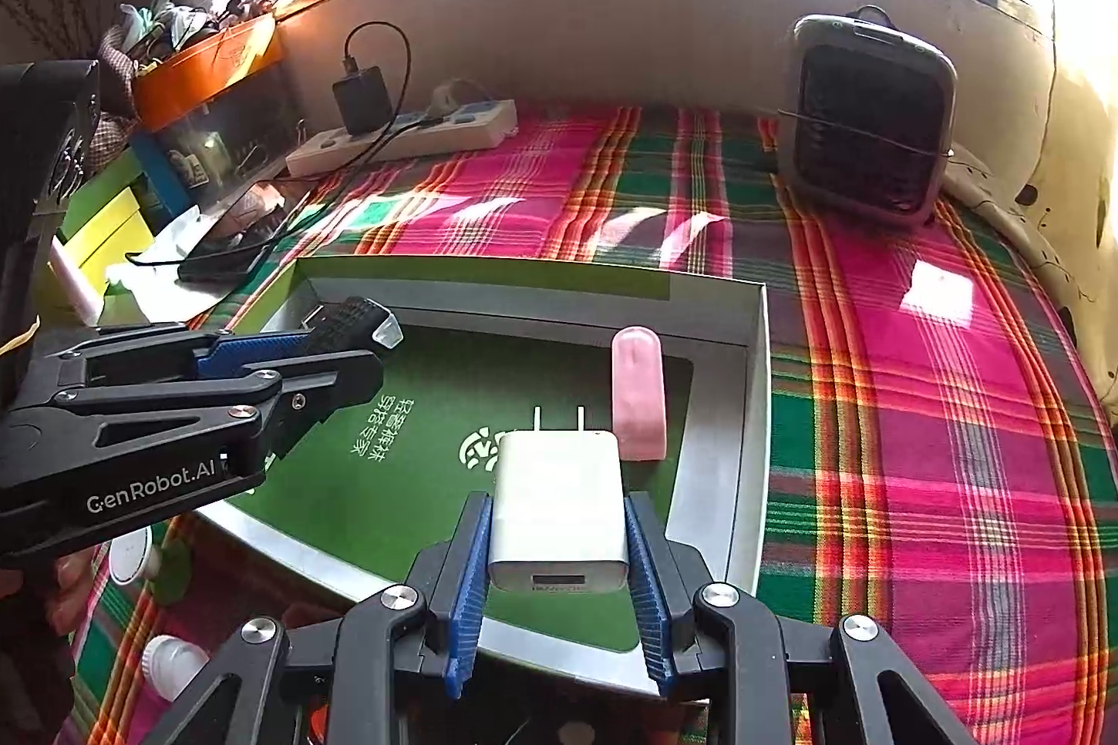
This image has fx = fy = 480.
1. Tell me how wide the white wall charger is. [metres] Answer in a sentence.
A grasp on the white wall charger requires a jaw opening of about 0.031 m.
